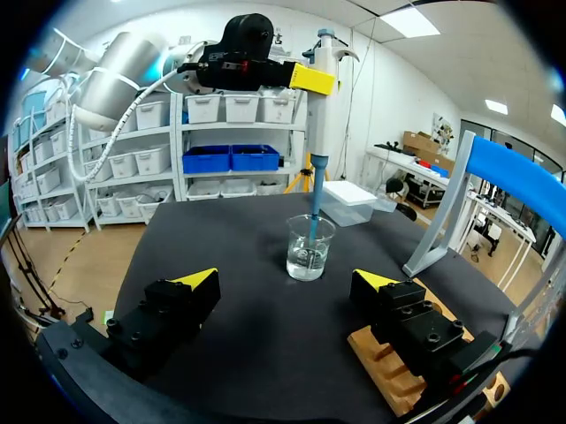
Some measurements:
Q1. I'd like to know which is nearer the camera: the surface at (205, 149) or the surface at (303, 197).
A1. The surface at (303, 197).

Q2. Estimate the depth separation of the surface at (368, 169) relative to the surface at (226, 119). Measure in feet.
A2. 4.2 feet.

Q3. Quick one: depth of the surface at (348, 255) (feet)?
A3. 1.1 feet.

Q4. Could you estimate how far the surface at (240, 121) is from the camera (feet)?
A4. 4.5 feet.

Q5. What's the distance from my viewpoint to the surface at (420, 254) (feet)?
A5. 0.8 feet.

